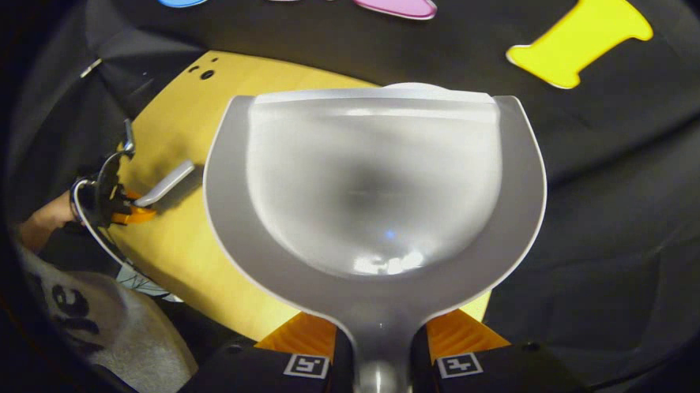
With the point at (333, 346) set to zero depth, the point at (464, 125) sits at 67 mm.
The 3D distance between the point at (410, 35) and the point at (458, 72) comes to 139 mm.
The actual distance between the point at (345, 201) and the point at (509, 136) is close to 122 mm.
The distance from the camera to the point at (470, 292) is 105 mm.
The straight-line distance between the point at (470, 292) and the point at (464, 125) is 121 mm.
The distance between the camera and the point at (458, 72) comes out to 431 mm.
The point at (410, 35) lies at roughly 377 mm from the camera.
